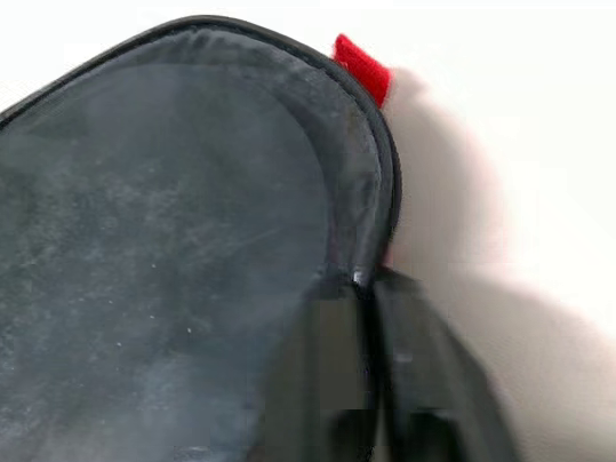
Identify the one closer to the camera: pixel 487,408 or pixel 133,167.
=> pixel 487,408
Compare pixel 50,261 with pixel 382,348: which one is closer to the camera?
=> pixel 382,348
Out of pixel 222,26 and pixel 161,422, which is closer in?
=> pixel 161,422
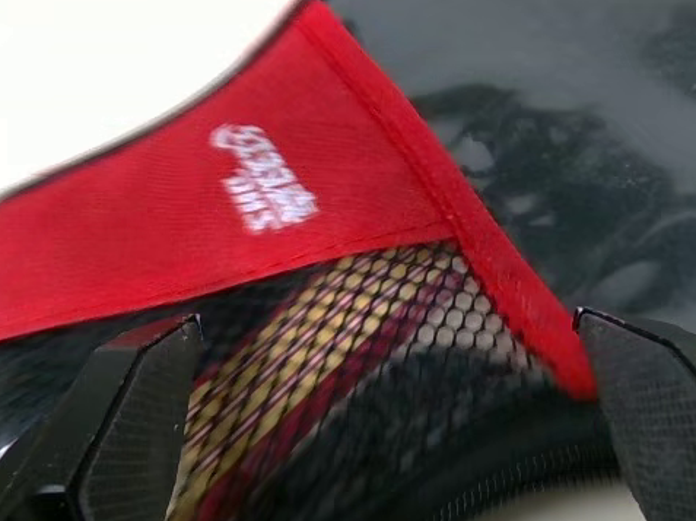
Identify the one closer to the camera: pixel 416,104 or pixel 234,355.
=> pixel 234,355
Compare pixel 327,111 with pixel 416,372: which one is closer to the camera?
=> pixel 416,372
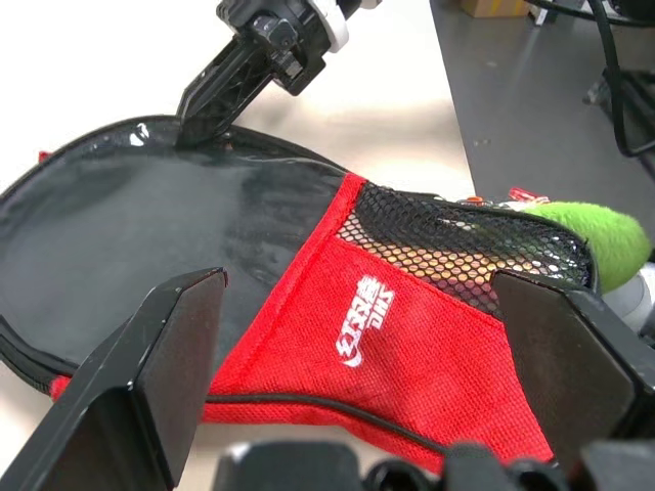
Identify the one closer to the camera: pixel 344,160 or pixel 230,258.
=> pixel 230,258
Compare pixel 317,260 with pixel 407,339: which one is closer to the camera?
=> pixel 407,339
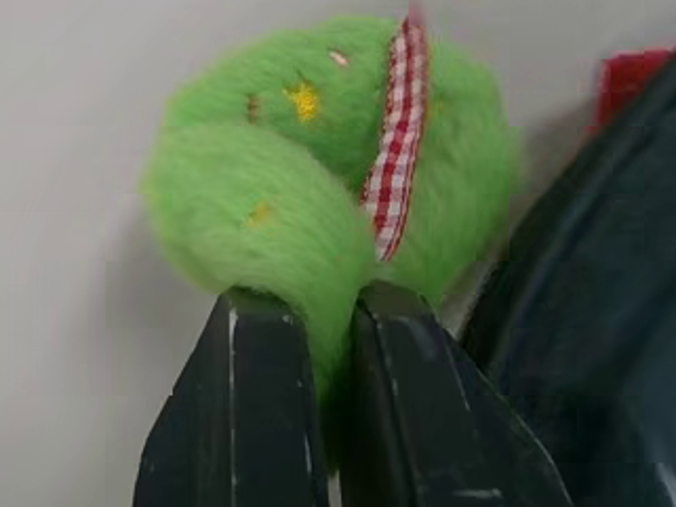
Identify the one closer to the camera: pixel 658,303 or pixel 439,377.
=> pixel 439,377
